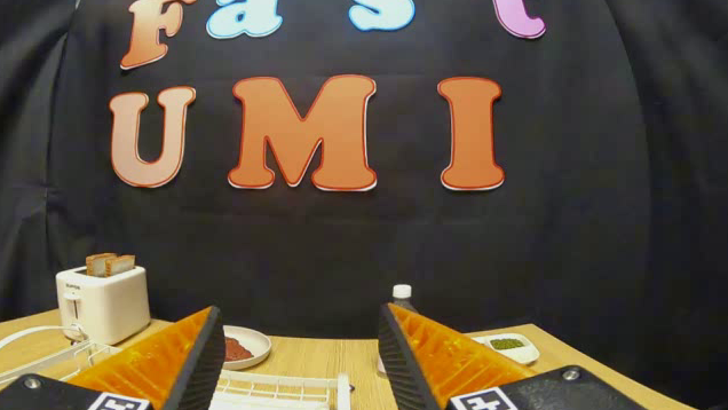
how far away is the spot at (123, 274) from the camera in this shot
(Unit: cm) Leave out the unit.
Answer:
60.0
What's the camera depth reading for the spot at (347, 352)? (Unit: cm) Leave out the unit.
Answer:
66.7
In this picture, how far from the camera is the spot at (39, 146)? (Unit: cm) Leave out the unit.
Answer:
78.3
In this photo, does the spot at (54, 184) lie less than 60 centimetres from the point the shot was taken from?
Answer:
nope
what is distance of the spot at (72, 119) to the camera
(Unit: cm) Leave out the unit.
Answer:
84.5
